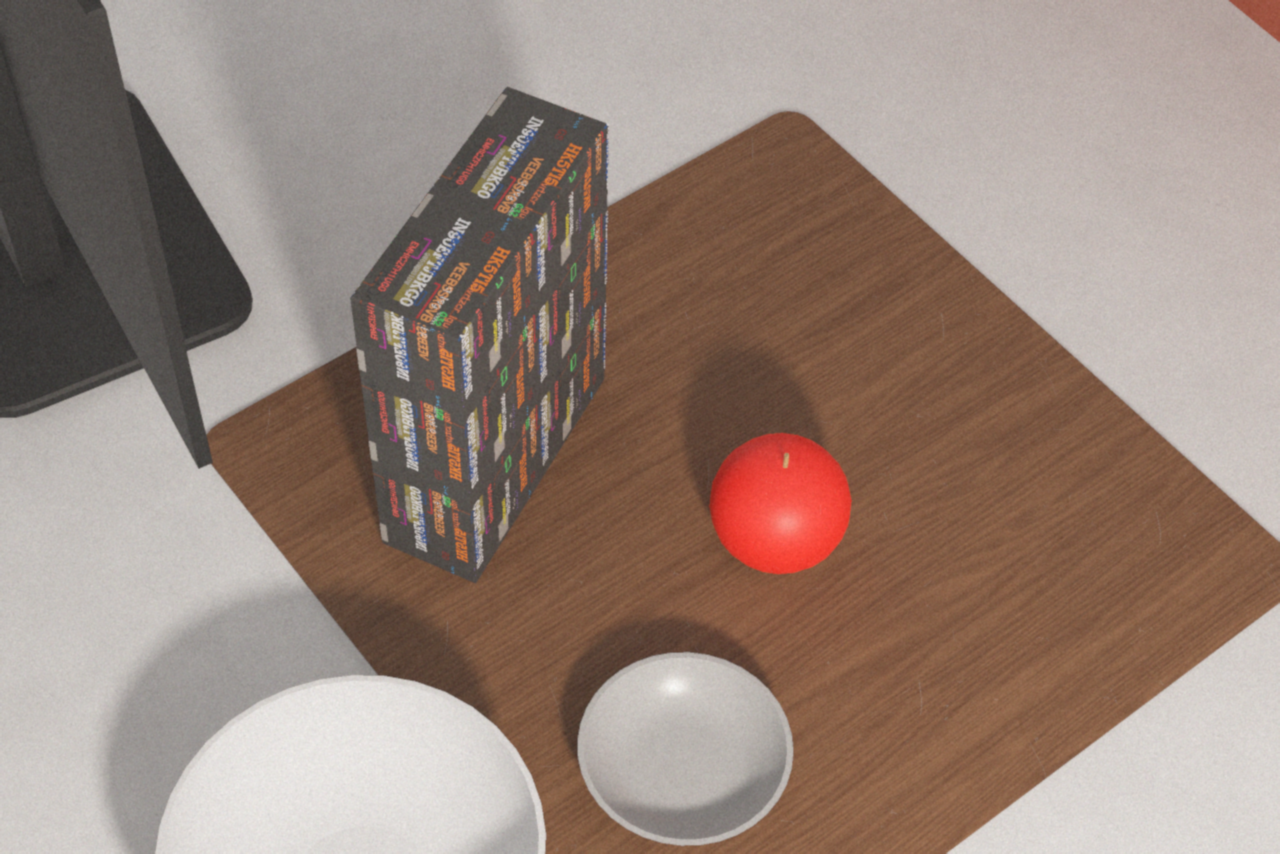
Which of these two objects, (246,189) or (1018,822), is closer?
(1018,822)

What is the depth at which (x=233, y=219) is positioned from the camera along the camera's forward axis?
1.31 meters

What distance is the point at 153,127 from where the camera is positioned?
1.34 meters

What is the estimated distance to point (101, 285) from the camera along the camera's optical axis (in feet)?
3.80

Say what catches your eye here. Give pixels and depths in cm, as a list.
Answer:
- box (485, 331): 102.1 cm

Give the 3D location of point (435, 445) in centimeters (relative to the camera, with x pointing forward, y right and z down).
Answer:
(107.1, -10.1, 0.9)

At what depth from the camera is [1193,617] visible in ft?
3.80

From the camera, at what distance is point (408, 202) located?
1324mm

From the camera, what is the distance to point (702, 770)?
109.4 cm

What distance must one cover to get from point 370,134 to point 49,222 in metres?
0.22

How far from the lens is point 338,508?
1.19m

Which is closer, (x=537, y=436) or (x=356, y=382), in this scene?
(x=537, y=436)

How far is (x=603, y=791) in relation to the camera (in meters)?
1.07

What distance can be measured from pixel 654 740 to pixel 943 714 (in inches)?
5.95

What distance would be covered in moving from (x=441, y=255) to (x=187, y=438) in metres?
0.17

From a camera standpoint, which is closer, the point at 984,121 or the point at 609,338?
the point at 609,338

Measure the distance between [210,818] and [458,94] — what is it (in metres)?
0.53

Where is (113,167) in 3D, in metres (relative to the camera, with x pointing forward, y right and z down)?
(0.946, -0.230, -0.113)
